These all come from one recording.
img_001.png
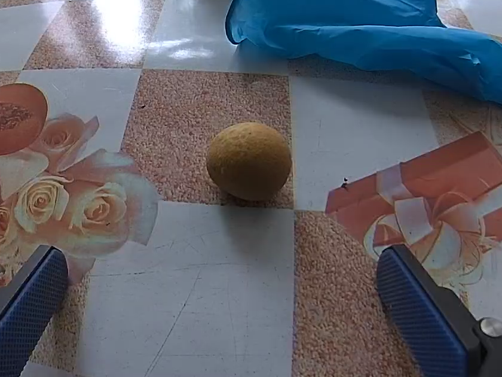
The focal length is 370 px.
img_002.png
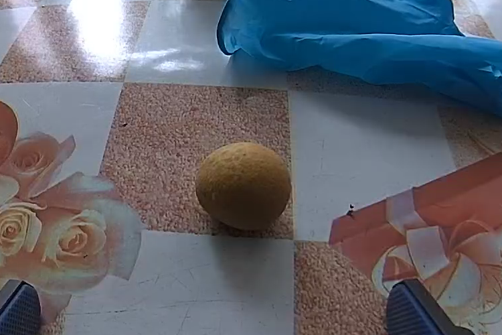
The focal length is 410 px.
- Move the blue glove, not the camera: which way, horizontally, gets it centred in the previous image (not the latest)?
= left
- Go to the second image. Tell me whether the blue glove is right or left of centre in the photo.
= right
